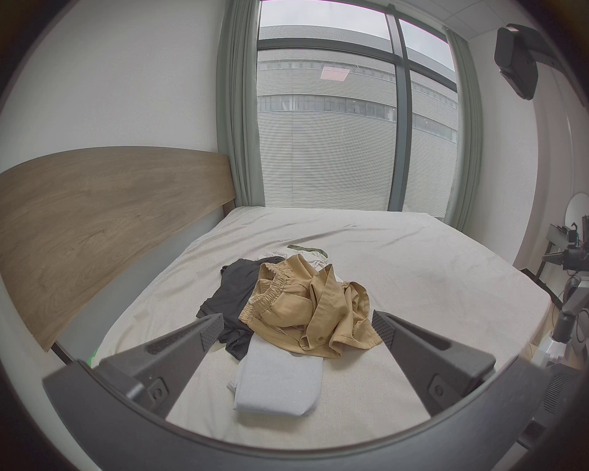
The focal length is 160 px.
Subtracting the depth of the spot at pixel (383, 299) from that of the spot at pixel (230, 117) gives 63.7 cm.
Subtracting the depth of the spot at pixel (251, 224) from that of the spot at pixel (414, 197) gives 46.6 cm.
Subtracting the depth of the spot at pixel (219, 189) from that of the spot at pixel (335, 175) gives 38.8 cm.
